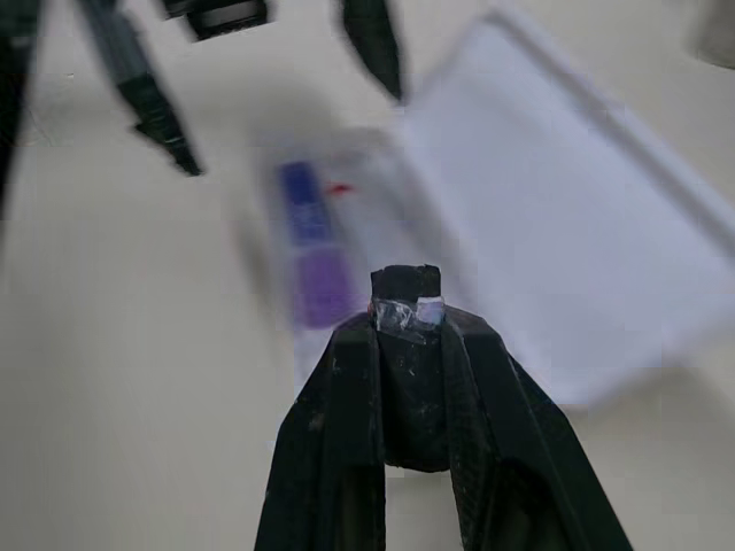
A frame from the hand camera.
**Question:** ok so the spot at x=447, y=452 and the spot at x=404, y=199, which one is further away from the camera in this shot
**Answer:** The spot at x=404, y=199 is further.

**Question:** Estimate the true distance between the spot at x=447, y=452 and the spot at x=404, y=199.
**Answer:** Around 19.8 cm, point to point.

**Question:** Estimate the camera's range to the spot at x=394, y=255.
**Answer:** I'd say 24.0 cm.

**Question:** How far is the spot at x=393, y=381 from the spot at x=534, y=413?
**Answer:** I get 2.5 cm.

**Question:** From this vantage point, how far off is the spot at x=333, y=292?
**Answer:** Roughly 21.2 cm.

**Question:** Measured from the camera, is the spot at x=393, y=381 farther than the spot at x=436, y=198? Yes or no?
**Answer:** No.

